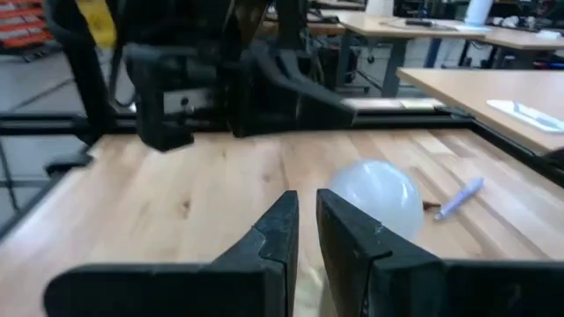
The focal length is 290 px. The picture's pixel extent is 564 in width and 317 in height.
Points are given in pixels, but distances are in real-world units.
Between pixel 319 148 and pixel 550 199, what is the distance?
1.090 feet

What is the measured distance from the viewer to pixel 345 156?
47.5 cm

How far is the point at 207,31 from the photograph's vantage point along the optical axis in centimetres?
20.0

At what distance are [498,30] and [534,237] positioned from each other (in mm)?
2918

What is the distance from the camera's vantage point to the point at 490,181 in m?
0.424

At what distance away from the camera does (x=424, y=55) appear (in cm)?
323.3

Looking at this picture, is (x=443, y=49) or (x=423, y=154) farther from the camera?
(x=443, y=49)

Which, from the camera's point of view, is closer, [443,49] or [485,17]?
[485,17]

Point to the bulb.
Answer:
[375, 195]

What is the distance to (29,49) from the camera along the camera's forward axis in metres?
3.576

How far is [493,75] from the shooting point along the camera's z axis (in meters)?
0.976

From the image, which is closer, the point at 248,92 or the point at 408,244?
the point at 408,244

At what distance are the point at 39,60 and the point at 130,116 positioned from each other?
4358 mm

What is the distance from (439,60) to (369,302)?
4.003 meters

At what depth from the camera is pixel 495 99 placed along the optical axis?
0.737 meters

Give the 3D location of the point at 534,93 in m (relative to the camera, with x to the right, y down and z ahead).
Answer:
(0.713, -0.179, 0.799)

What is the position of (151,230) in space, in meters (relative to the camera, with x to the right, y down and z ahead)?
(-0.147, 0.082, 0.319)

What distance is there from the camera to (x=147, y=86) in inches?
5.71
